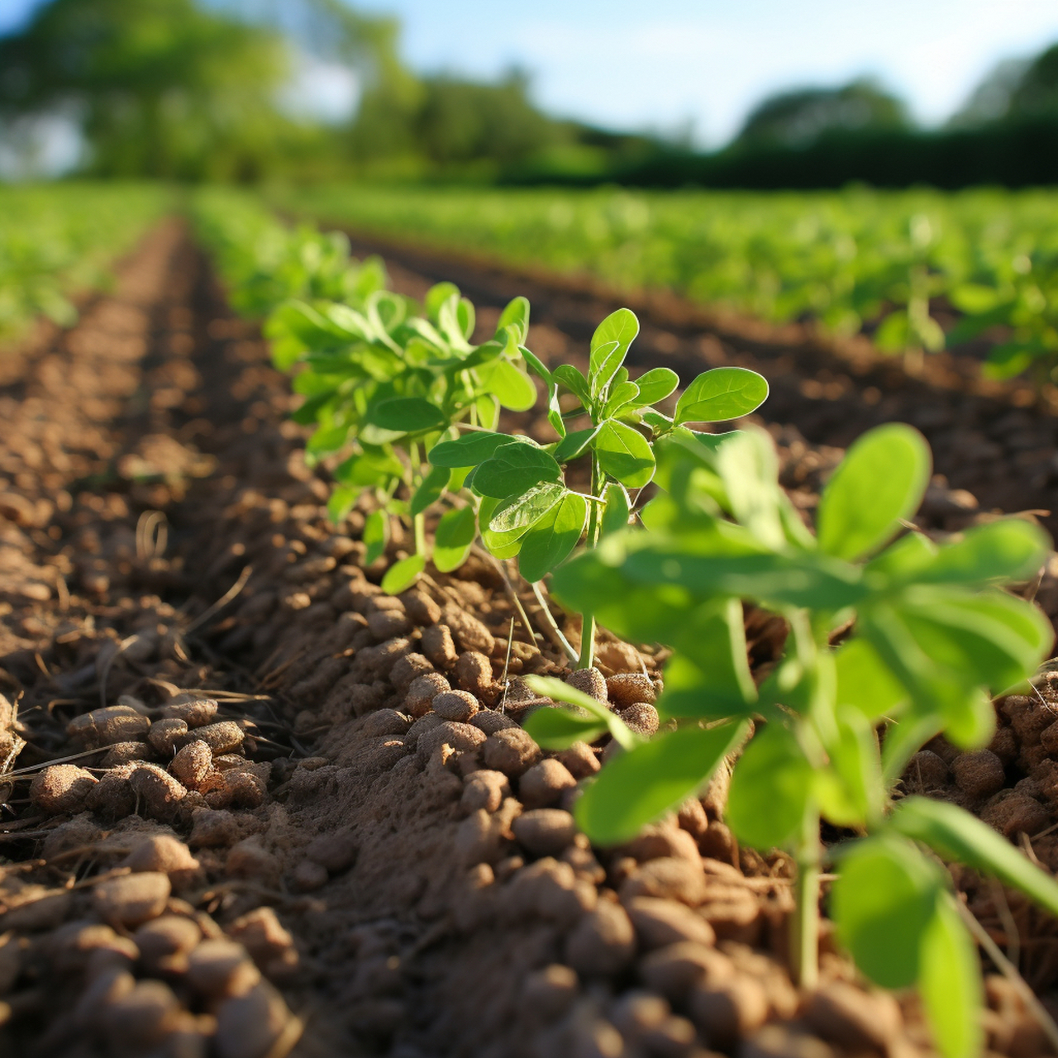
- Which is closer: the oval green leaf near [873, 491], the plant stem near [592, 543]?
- The oval green leaf.
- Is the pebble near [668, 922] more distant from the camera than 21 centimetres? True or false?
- True.
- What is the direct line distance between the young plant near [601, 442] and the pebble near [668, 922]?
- 13.6 centimetres.
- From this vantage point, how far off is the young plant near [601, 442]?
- 35.8 centimetres.
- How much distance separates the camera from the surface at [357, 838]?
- 35.2 centimetres.
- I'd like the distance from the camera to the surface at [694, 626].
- 27.1 centimetres.
